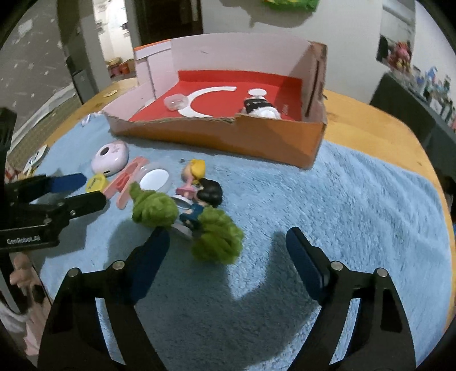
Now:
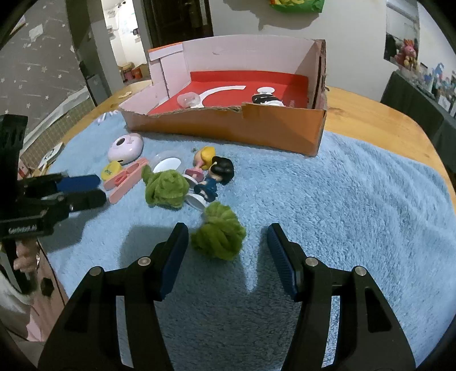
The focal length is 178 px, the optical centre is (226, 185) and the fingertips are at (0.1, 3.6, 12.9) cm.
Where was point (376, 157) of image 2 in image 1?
[371, 168]
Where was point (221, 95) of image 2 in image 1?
[211, 97]
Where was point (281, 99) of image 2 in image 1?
[274, 104]
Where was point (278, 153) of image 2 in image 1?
[271, 165]
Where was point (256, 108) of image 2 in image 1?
[250, 120]
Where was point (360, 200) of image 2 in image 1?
[355, 216]
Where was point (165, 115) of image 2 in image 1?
[151, 123]
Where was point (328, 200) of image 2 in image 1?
[324, 217]
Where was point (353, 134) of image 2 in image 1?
[347, 143]
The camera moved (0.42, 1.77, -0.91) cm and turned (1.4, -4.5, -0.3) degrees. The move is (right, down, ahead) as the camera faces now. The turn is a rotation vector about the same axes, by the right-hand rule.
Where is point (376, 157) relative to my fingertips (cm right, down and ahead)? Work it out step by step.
In image 1: (371, 168)
Lens distortion: too large to triangulate
Estimated depth ≈ 15.2 cm
Right of the camera ≈ 17.9 cm
Down from the camera ≈ -3.3 cm
Offset = (right, down, depth) − fingertips = (17.9, -3.3, 15.2) − (0.1, 3.6, 12.9) = (17.8, -6.9, 2.3) cm
Between the fingers? no
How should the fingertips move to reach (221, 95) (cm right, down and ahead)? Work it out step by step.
In image 1: (211, 97)
Lens distortion: small
Without the rotation = (211, 97) rotated by (-1.4, 4.5, 0.3) degrees = (226, 103)
Parallax in y = 103 − 95 = 8 px, too small to triangulate
Estimated depth ≈ 28.1 cm
Right of the camera ≈ -0.8 cm
Down from the camera ≈ -15.7 cm
Offset = (right, down, depth) − fingertips = (-0.8, -15.7, 28.1) − (0.1, 3.6, 12.9) = (-0.9, -19.3, 15.2) cm
Between the fingers? no
